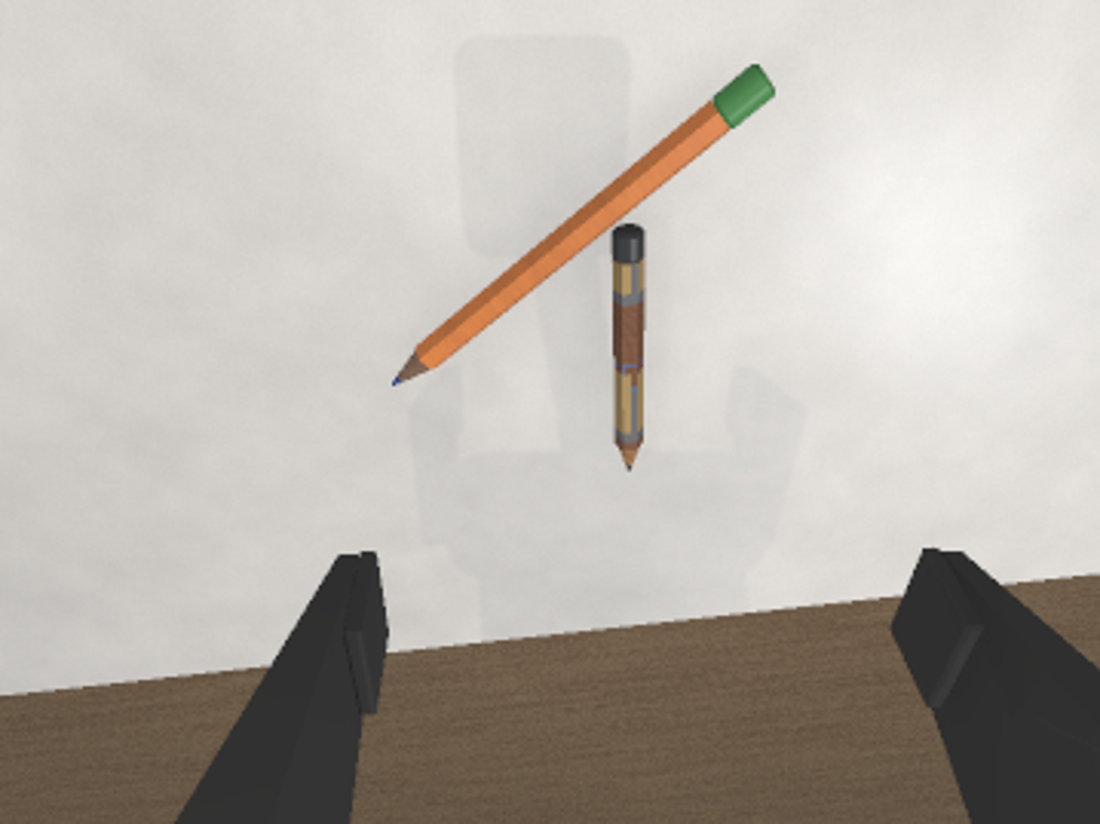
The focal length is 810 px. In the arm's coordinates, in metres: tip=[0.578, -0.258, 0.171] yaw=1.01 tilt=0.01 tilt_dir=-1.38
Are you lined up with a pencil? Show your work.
Pencil: pixel (595, 219)
Where the gripper would land: (588, 217)
Offset right in the image: about 0.001 m
Offset up in the image: about 0.000 m
Image right, in the arm's axes = (cos(yaw), sin(yaw)) = (cos(1.01), sin(1.01)) = (0.532, 0.847)
Image up, in the arm's axes = (-sin(yaw), cos(yaw)) = (-0.847, 0.532)
Move = offset right * image right + offset up * image up = 0.001 * (0.532, 0.847) + 0.000 * (-0.847, 0.532) = (0.001, 0.001) m
Goal = tip + move = (0.578, -0.258) + (0.001, 0.001) = (0.579, -0.257) m
Length of the move = sqrt(0.001^2 + 0.001^2) = 0.001 m
Lined up (within 0.02 m)? 0.001 < 0.02, so yes
